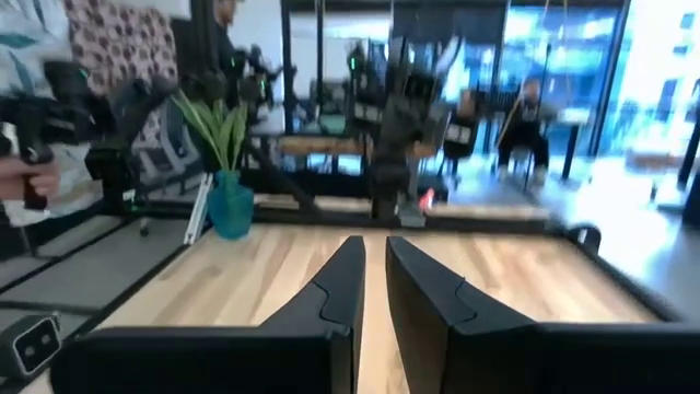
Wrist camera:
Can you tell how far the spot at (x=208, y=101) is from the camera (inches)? 21.5 inches
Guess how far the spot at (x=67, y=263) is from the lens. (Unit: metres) 0.610 metres
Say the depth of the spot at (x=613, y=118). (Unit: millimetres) 3235 millimetres
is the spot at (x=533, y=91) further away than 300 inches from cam no
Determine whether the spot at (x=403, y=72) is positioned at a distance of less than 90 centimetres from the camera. yes
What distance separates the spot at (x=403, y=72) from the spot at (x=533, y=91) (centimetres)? 329.1 centimetres
